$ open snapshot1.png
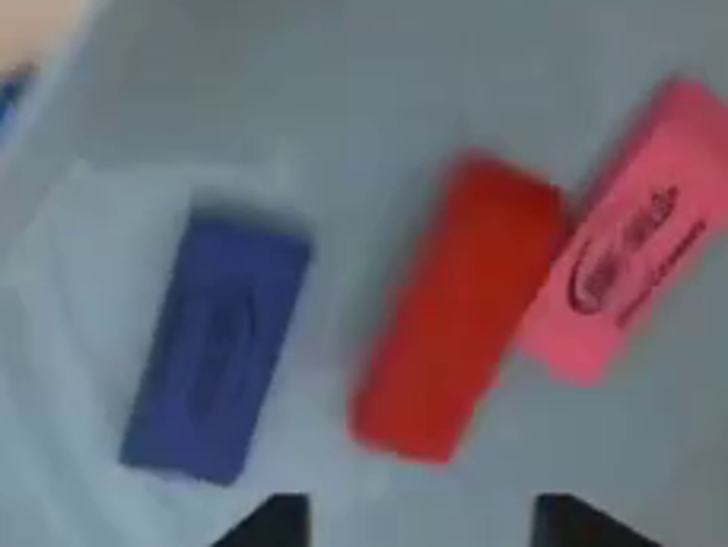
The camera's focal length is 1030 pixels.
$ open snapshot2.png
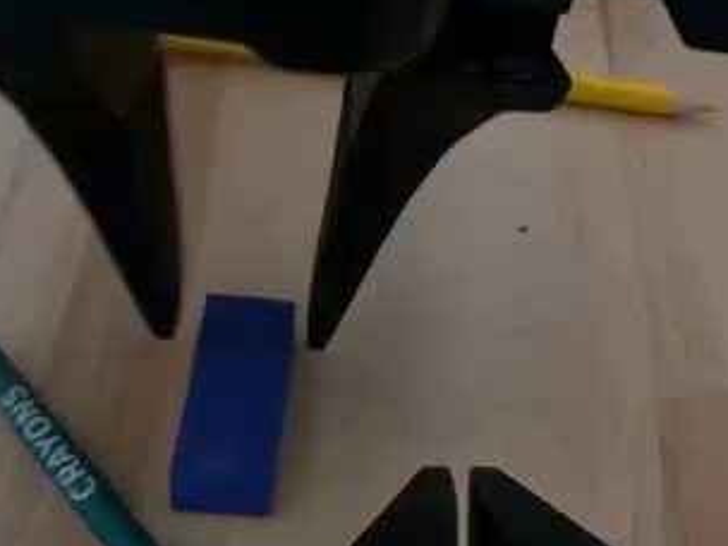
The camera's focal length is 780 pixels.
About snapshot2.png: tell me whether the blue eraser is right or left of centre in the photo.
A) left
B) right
A
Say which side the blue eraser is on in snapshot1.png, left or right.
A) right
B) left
B
